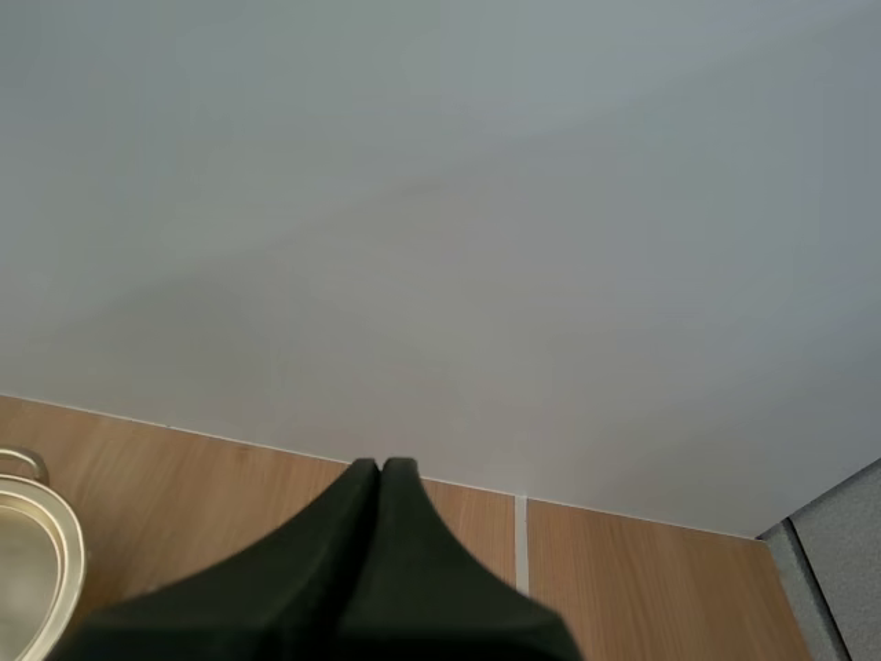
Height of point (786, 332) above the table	26.9 centimetres
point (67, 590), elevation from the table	7.0 centimetres
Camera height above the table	46.0 centimetres
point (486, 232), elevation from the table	29.1 centimetres
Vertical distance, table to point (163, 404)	3.6 centimetres
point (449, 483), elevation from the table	0.0 centimetres
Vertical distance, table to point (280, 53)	36.6 centimetres
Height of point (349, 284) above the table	22.8 centimetres
